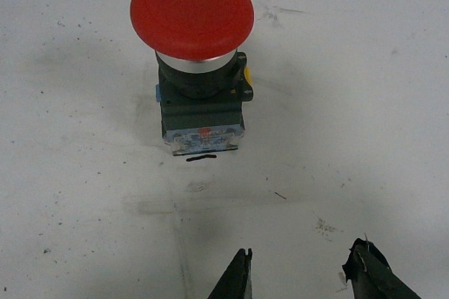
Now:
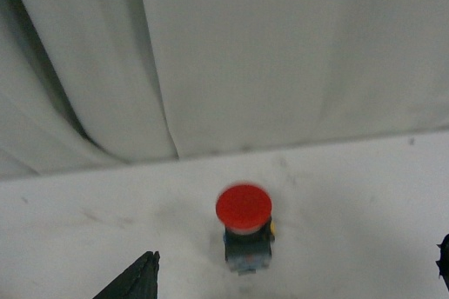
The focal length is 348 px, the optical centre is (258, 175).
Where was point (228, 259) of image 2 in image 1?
[167, 134]
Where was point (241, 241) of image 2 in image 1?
[190, 96]
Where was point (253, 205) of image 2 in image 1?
[216, 10]
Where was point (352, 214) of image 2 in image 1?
[366, 71]
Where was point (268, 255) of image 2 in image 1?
[238, 126]
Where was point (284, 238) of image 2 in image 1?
[264, 104]
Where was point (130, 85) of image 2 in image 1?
out of view
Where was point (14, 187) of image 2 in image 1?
out of view
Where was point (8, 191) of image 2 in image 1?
out of view
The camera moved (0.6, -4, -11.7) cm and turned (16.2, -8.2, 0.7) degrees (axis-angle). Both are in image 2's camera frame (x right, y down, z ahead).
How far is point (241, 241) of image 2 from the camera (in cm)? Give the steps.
In image 1: (190, 96)
Lens distortion: small
Without the rotation = (190, 96) rotated by (-16.2, 8.2, -0.7) degrees = (242, 197)
Shift in y = 197 − 241 = -44 px
Pixels from centre = 197 − 175 = 22 px
Depth = (focal length × move down − pixels from centre × move ahead) / shift = (348 × (-4) − 22 × (-11.7)) / (-44) = (-1392 − (-257.4)) / (-44) = -1134.6 / (-44) = 25.8 cm
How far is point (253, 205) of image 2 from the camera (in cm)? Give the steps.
In image 1: (216, 10)
Lens distortion: small
Without the rotation = (216, 10) rotated by (-16.2, 8.2, -0.7) degrees = (266, 120)
Shift in y = 120 − 205 = -85 px
Pixels from centre = 120 − 175 = -55 px
Depth = (focal length × move down − pixels from centre × move ahead) / shift = (348 × (-4) − (-55) × (-11.7)) / (-85) = (-1392 − 643.5) / (-85) = -2035.5 / (-85) = 23.9 cm
